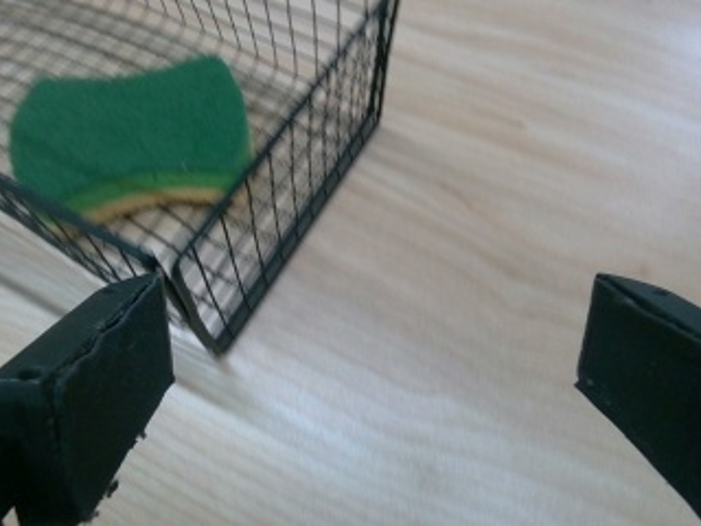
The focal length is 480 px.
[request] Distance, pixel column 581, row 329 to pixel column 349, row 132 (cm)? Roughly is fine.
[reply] 14 centimeters
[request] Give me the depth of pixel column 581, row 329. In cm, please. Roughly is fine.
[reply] 20 centimeters
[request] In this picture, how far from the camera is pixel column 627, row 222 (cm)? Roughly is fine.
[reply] 23 centimeters
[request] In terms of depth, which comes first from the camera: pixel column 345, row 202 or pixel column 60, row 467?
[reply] Pixel column 60, row 467
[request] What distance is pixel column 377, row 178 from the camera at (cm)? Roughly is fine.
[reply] 23 centimeters
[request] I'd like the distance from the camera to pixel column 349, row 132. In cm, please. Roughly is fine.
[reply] 24 centimeters
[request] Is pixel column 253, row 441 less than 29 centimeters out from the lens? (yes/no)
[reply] Yes
